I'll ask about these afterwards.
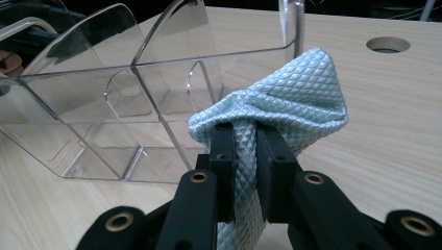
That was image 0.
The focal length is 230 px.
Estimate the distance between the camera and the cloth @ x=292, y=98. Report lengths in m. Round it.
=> Around 0.09 meters
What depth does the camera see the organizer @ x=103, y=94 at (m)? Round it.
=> Around 0.15 meters
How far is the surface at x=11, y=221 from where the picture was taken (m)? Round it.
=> Around 0.21 meters
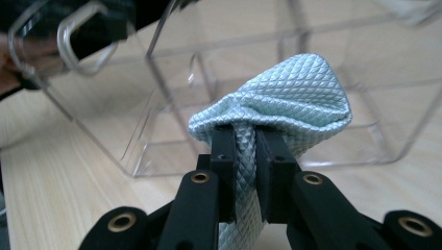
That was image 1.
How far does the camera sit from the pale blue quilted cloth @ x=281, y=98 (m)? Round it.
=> Around 0.10 meters
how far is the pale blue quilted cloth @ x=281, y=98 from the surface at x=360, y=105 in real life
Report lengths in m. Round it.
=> Around 0.17 meters
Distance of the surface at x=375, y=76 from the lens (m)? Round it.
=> Around 0.26 meters
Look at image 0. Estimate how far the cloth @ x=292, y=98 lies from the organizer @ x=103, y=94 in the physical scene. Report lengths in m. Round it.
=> Around 0.12 meters
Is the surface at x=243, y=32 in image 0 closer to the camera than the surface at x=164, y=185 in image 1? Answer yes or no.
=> No
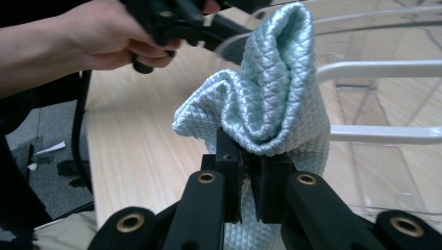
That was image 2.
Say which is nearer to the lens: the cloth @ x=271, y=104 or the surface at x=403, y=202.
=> The cloth @ x=271, y=104
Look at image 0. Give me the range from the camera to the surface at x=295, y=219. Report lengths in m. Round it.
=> Around 0.07 meters
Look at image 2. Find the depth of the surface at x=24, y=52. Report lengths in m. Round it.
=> Around 0.21 meters
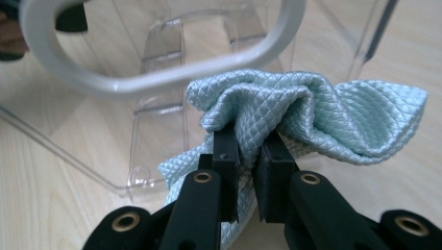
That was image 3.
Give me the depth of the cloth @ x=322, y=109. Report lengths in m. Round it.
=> Around 0.08 meters
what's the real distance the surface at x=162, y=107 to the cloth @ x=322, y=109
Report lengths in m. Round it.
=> Around 0.16 meters
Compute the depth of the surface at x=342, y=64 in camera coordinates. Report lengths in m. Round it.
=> Around 0.21 meters
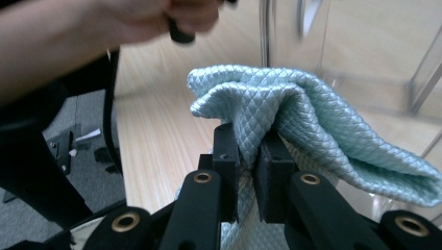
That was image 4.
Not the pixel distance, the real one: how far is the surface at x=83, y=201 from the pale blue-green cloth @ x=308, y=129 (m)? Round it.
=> Around 0.45 meters
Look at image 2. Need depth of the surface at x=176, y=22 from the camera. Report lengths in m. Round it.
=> Around 0.15 meters
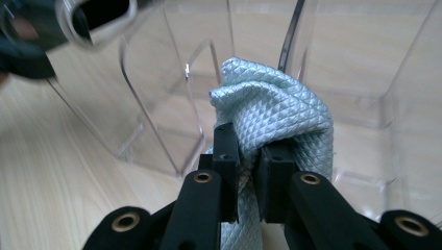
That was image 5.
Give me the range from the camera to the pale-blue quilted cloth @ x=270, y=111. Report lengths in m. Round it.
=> Around 0.08 meters
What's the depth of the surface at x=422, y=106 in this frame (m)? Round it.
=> Around 0.21 meters
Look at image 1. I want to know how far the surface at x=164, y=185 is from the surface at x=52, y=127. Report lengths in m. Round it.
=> Around 0.22 meters
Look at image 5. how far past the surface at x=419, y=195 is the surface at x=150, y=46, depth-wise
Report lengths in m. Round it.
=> Around 0.21 meters
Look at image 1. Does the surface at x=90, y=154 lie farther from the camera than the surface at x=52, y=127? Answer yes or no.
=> No
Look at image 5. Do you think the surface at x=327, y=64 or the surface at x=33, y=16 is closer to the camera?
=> The surface at x=33, y=16
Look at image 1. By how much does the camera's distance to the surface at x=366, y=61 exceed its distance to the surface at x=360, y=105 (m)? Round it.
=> Around 0.05 meters
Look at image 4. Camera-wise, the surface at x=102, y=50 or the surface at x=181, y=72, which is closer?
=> The surface at x=102, y=50
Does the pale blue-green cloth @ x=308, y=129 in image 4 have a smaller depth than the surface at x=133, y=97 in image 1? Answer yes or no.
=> Yes
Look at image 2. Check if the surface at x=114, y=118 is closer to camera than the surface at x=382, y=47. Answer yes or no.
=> Yes
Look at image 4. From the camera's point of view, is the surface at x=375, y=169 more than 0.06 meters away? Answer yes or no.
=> Yes
